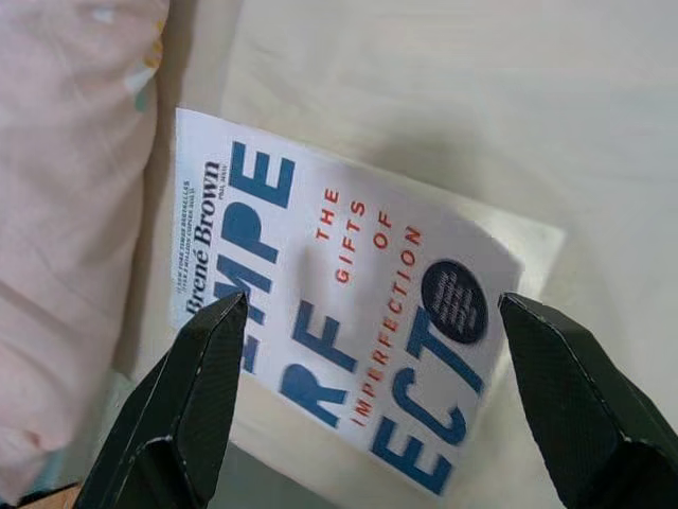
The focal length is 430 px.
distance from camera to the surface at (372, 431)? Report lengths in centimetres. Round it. 20 cm
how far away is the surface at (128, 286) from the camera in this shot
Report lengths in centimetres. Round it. 36 cm
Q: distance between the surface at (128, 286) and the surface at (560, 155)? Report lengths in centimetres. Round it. 34 cm
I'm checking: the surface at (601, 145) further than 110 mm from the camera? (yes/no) yes
